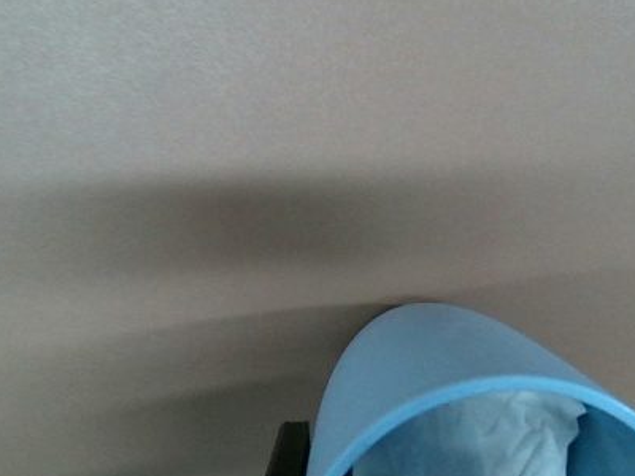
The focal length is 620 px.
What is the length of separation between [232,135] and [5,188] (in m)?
0.065

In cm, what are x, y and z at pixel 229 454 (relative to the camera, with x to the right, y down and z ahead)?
(-2.9, 7.2, 20.7)

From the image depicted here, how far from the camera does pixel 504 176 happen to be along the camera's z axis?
20.5 centimetres

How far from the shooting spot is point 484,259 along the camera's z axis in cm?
21.0

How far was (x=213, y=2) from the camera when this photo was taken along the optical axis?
178 millimetres

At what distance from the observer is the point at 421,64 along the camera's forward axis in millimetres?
192

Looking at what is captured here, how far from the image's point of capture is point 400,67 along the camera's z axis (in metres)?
0.191

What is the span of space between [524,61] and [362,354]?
0.110m

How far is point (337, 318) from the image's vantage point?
8.04 inches

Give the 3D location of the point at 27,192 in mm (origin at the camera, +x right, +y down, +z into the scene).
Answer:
(-82, -13, 179)

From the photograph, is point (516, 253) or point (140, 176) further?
point (516, 253)

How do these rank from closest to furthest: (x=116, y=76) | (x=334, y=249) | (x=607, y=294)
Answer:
(x=116, y=76)
(x=334, y=249)
(x=607, y=294)

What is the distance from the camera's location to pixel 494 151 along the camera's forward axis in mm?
203

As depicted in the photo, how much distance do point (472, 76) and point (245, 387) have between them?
0.411 feet

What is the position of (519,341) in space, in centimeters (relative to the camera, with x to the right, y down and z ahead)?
(5.3, 2.7, 15.9)

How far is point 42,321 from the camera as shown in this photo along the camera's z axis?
0.187 metres

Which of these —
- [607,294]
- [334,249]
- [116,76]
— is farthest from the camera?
[607,294]

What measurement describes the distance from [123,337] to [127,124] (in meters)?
0.065

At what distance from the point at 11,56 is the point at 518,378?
15.4 cm

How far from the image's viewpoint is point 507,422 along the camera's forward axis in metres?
0.169

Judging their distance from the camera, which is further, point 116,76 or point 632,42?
point 632,42

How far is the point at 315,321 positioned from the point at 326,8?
0.322ft

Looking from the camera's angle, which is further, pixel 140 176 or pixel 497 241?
pixel 497 241
